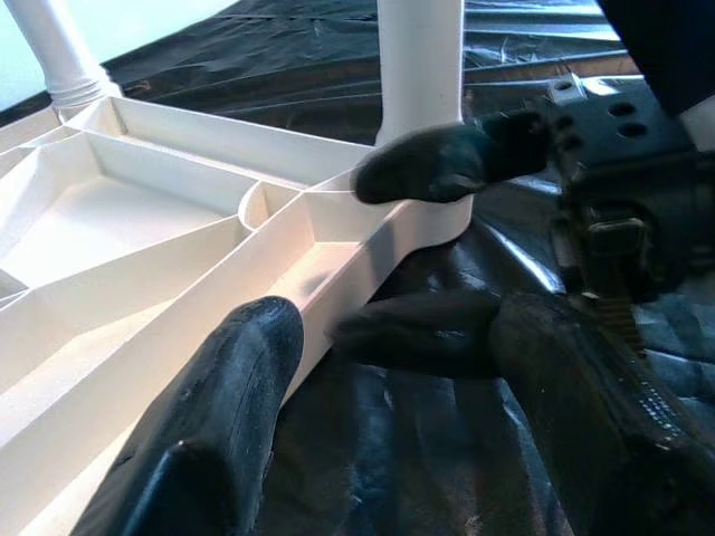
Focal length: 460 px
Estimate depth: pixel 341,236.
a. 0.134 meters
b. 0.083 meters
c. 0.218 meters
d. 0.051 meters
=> c. 0.218 meters
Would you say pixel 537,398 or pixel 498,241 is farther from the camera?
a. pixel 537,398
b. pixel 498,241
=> b. pixel 498,241
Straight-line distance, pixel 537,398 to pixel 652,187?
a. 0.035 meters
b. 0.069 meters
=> b. 0.069 meters
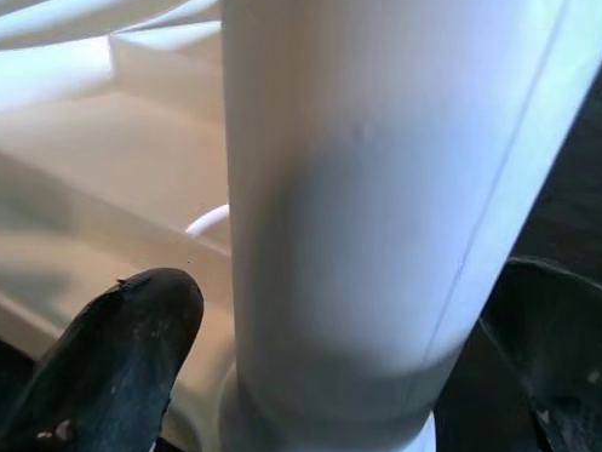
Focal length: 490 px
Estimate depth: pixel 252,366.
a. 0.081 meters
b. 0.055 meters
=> a. 0.081 meters
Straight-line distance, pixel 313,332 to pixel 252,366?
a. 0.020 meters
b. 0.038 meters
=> a. 0.020 meters
